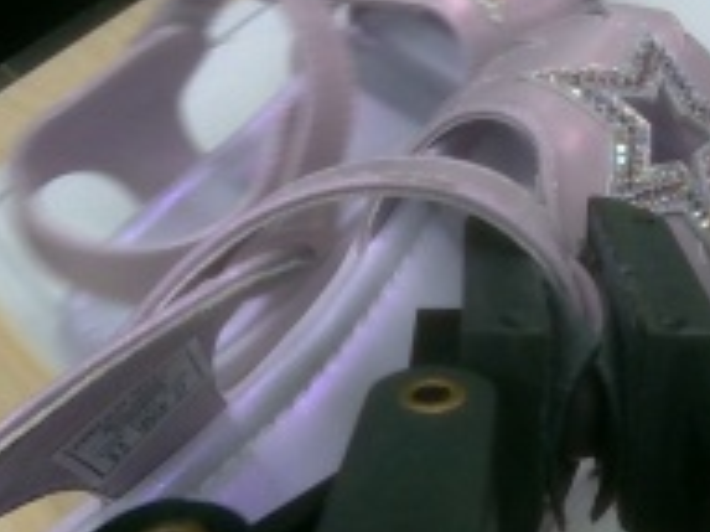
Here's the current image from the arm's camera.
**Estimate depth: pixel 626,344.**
Around 8.1 centimetres.

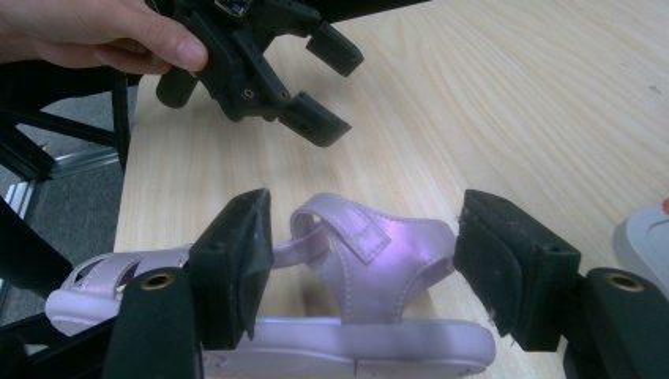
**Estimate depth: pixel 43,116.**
Around 100.1 centimetres.

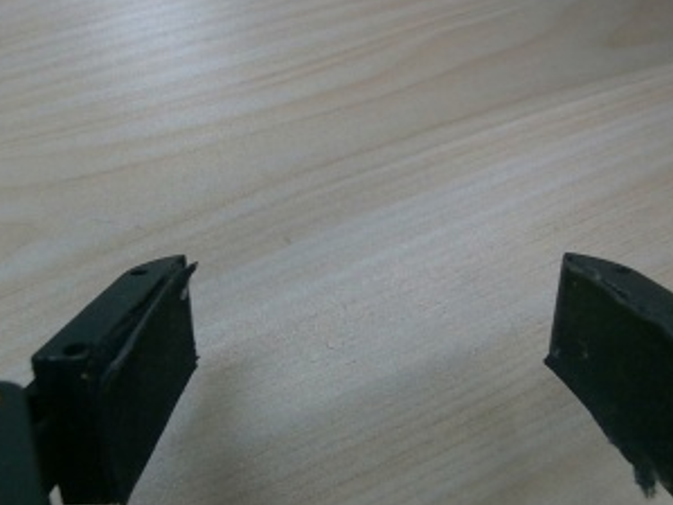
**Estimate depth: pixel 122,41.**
Around 16.6 centimetres.

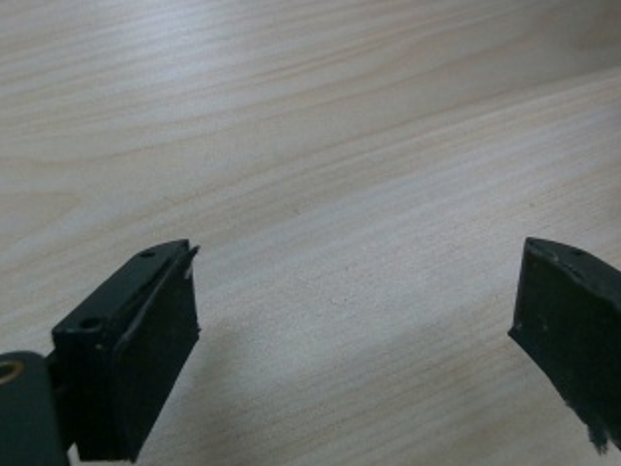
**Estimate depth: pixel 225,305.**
Around 12.0 centimetres.

